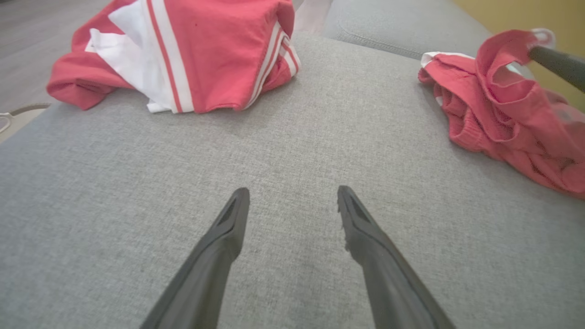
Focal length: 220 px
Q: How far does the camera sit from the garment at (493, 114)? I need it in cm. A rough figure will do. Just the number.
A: 18
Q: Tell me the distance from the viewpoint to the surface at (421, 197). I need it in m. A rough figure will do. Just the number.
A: 0.16
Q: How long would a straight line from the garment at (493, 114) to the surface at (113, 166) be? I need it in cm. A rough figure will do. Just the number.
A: 29
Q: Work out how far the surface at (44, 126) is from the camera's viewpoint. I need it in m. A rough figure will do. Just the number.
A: 0.17
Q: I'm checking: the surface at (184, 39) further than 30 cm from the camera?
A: no
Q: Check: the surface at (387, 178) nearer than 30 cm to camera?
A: yes
